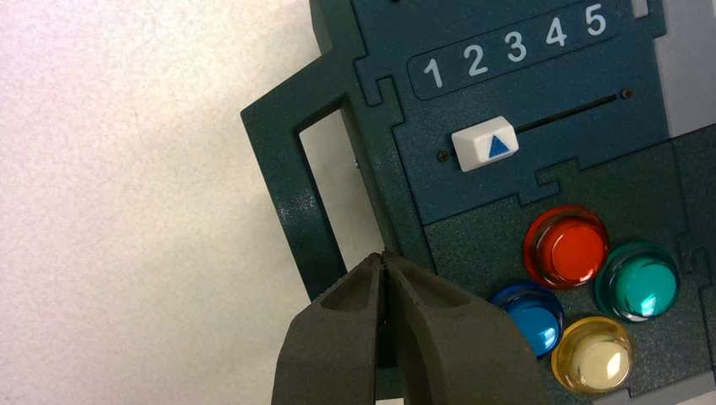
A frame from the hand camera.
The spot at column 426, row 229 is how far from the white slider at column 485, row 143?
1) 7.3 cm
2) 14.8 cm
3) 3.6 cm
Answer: 3) 3.6 cm
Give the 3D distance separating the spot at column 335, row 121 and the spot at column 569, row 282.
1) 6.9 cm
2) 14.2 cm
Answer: 2) 14.2 cm
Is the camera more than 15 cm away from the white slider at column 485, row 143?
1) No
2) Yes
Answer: 1) No
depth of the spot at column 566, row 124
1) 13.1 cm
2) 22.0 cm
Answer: 1) 13.1 cm
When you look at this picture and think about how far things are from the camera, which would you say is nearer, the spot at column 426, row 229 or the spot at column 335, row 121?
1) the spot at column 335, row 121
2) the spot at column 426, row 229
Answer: 2) the spot at column 426, row 229
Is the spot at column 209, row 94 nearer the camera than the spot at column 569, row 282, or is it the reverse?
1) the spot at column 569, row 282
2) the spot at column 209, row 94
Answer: 1) the spot at column 569, row 282
